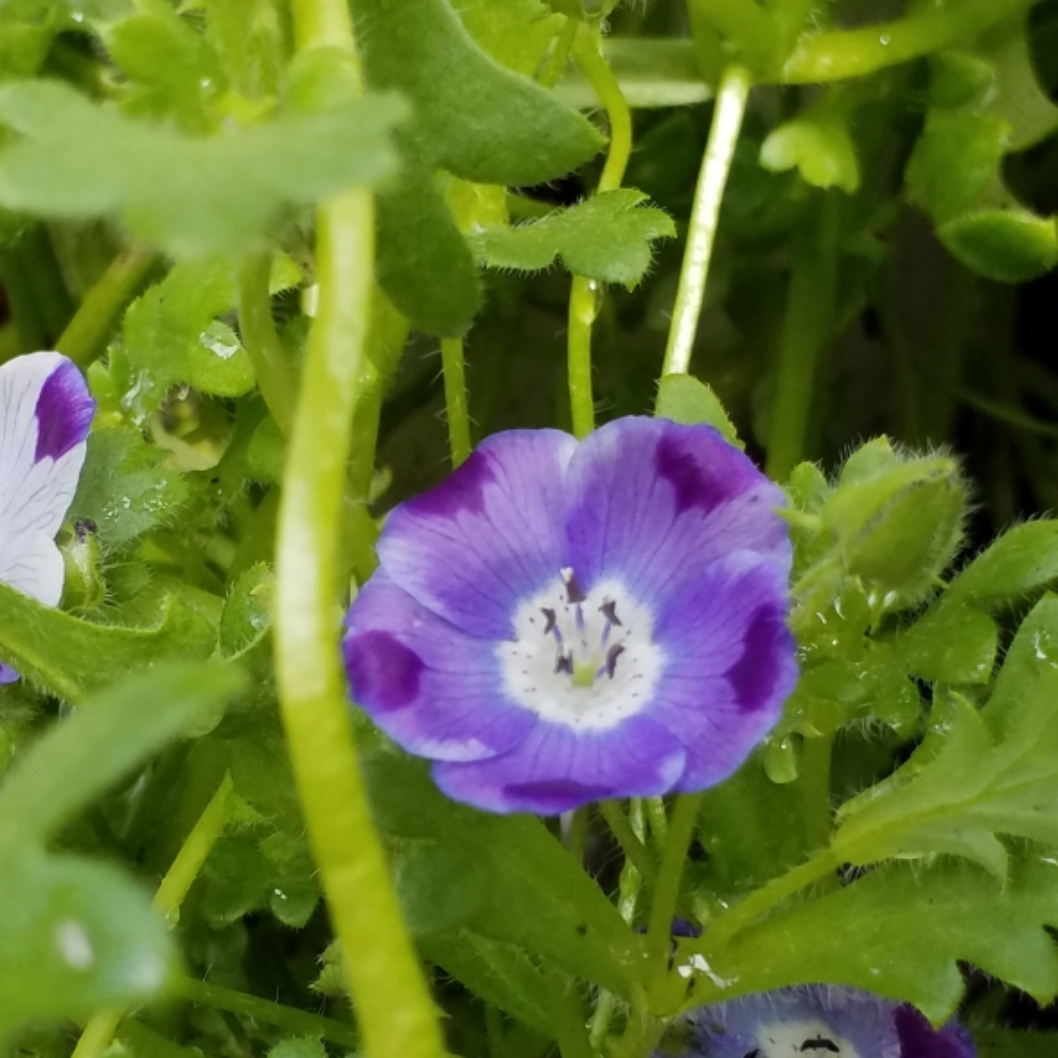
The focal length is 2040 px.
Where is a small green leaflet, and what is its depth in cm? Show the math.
Position in the image: (582, 239)
Opposite edges: (473, 248), (674, 229)
Apparent size = √((674 − 473)² + (248 − 229)²) = 202 px
Real size ≈ 1.3 cm
Distance = focal length × real size ÷ apparent size = 2040 × 1.3 ÷ 202 = 13.1 cm
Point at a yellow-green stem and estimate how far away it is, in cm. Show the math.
Position in the image: (318, 625)
Opposite edges: (304, 0), (376, 1057)
Apparent size = √((376 − 304)² + (1057 − 0)²) = 1059 px
Real size ≈ 5.3 cm
Distance = focal length × real size ÷ apparent size = 2040 × 5.3 ÷ 1059 = 10.2 cm
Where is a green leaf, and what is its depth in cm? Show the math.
Position in the image: (498, 879)
Opposite edges: (369, 789), (634, 972)
Apparent size = √((634 − 369)² + (972 − 789)²) = 322 px
Real size ≈ 1.9 cm
Distance = focal length × real size ÷ apparent size = 2040 × 1.9 ÷ 322 = 12.0 cm
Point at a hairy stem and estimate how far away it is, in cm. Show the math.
Position in the image: (705, 218)
Opposite edges: (672, 372), (737, 67)
Apparent size = √((737 − 672)² + (372 − 67)²) = 312 px
Real size ≈ 2.3 cm
Distance = focal length × real size ÷ apparent size = 2040 × 2.3 ÷ 312 = 15.0 cm
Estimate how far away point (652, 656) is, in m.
0.13
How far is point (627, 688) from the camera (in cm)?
13.0
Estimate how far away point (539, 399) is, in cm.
19.8
